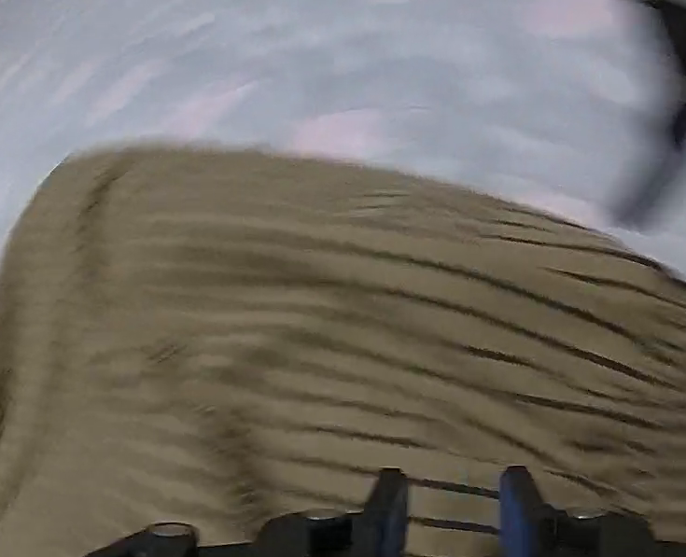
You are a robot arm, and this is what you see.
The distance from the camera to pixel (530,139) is 0.293 metres.
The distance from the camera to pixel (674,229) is 0.233 metres.
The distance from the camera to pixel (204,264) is 0.296 metres.
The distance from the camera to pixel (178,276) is 0.304 metres.
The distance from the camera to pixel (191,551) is 0.093 metres.
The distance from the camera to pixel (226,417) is 0.250 metres.
